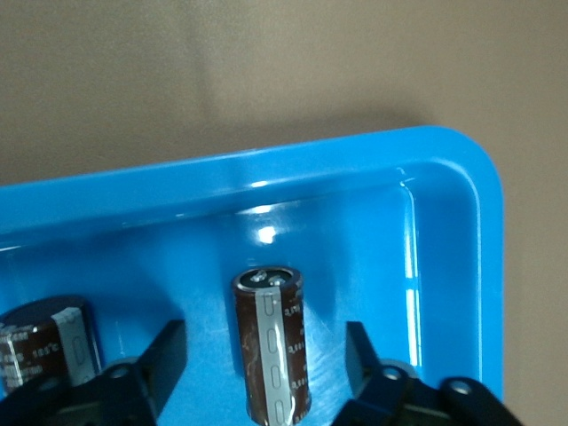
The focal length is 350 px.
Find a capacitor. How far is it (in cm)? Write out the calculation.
Location: (269, 293)
Edge pixels: (241, 348), (305, 344)
Apparent size = sqrt((305 - 241)**2 + (348 - 344)**2) = 64 px
Actual size ~ 2.5 cm
Depth = focal length * actual size / apparent size = 350 * 2.5 / 64 = 13.7 cm
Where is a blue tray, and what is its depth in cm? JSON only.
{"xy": [387, 217], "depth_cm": 16.4}
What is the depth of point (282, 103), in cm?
14.6
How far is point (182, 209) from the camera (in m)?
0.122
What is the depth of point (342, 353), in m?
0.173
